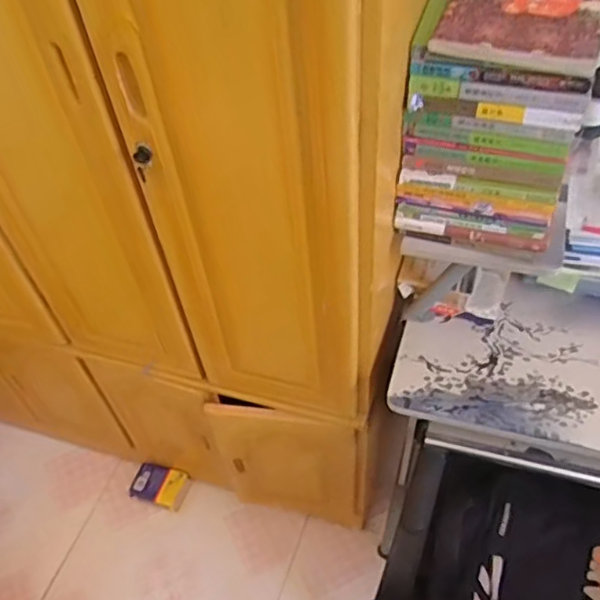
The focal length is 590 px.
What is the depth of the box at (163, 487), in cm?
165.4
